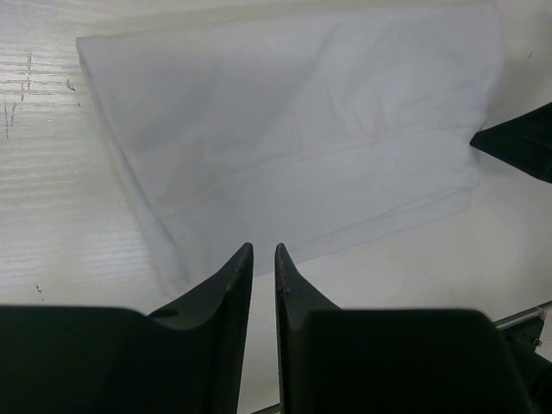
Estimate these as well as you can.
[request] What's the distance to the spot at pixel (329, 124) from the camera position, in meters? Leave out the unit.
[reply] 0.261
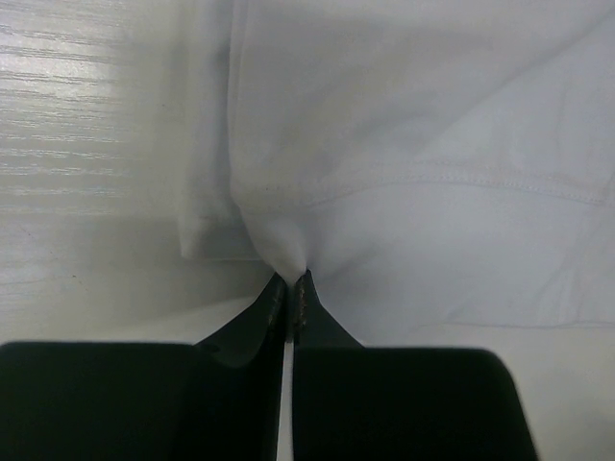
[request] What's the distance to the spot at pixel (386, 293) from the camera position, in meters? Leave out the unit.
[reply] 0.166
